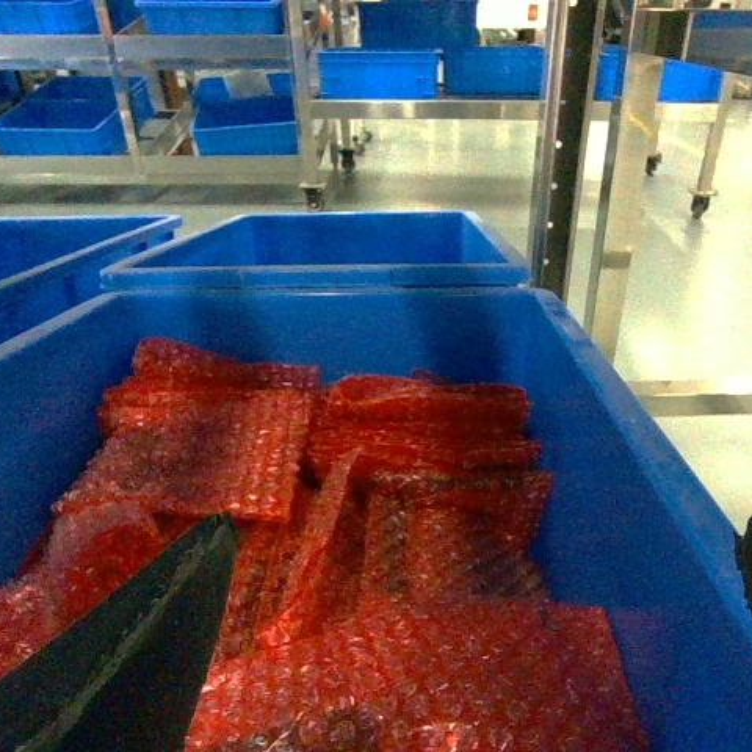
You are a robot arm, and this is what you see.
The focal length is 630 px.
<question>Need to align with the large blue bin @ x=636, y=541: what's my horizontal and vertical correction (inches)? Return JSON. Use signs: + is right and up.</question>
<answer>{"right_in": 2.7, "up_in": -3.9}</answer>
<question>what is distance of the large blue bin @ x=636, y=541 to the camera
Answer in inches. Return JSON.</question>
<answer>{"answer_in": 9.4}</answer>
